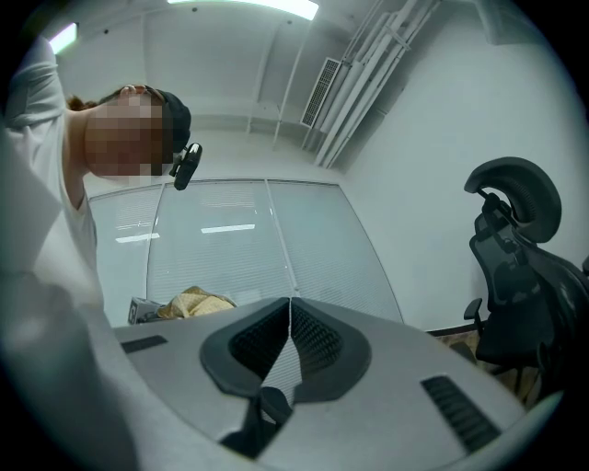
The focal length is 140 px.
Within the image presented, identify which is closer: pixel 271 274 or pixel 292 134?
pixel 271 274

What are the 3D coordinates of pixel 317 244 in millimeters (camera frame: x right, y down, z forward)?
(230, 94, 1297)

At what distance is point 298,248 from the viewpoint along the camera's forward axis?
1209 mm

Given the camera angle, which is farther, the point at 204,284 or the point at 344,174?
the point at 344,174

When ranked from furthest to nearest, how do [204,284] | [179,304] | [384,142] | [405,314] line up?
1. [384,142]
2. [405,314]
3. [204,284]
4. [179,304]

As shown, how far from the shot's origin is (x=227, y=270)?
937 mm

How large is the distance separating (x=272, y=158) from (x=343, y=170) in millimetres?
1164

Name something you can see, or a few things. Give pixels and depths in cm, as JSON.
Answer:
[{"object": "garment", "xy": [195, 303], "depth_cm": 20.9}]

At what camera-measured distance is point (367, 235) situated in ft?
5.23

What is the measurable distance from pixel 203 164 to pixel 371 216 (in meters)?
2.15

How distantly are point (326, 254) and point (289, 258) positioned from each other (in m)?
0.36

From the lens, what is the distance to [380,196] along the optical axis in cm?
154.3

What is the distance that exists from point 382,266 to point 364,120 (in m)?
2.06

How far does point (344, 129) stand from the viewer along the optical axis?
1522 millimetres

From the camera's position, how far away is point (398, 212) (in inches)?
53.11

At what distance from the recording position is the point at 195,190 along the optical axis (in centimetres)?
117.6

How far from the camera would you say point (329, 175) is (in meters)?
1.95

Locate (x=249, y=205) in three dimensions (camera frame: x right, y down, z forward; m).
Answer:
(-0.413, -0.273, 1.282)
